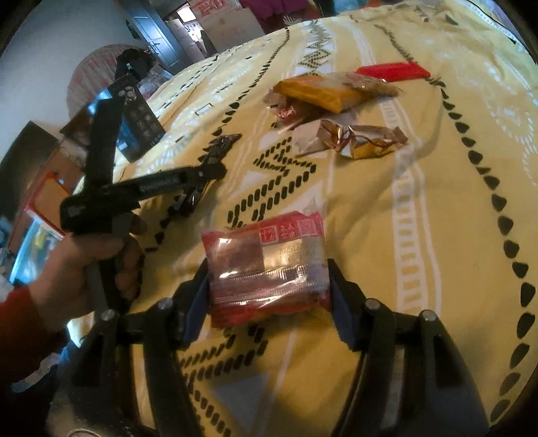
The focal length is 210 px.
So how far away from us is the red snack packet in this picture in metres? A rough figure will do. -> 0.09 m
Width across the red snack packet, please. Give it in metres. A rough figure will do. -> 0.06 m
